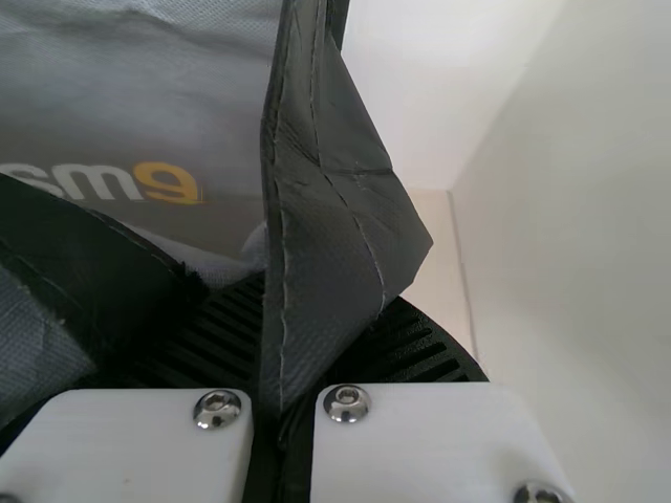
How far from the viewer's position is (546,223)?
339 millimetres

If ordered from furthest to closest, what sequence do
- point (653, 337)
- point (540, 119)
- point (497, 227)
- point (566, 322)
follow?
1. point (497, 227)
2. point (540, 119)
3. point (566, 322)
4. point (653, 337)

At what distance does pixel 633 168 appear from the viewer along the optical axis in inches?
10.06

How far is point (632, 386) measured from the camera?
0.25 m

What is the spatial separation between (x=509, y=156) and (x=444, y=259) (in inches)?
5.68

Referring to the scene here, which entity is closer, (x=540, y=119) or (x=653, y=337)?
(x=653, y=337)

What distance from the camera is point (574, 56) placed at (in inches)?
12.53

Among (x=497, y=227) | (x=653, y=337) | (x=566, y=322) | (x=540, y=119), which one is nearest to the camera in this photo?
(x=653, y=337)

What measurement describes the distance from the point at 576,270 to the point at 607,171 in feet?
0.24

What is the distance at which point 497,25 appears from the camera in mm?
357

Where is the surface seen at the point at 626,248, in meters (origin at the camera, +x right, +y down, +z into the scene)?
(0.183, -0.001, 0.257)

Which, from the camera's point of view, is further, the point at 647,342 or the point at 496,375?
the point at 496,375

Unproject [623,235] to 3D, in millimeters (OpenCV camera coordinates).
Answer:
(183, -10, 260)

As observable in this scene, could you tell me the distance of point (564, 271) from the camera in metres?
0.31

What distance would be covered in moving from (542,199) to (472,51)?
15.3cm

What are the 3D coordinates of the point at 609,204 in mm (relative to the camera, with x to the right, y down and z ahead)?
(183, -31, 273)

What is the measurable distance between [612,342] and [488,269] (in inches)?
6.86

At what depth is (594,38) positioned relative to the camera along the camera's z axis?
29.7cm

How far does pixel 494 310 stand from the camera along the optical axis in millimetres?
414

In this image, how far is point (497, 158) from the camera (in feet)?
1.41

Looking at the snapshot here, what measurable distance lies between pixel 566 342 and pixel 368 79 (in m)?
0.29

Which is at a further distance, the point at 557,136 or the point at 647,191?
the point at 557,136

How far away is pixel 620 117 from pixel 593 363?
6.50 inches
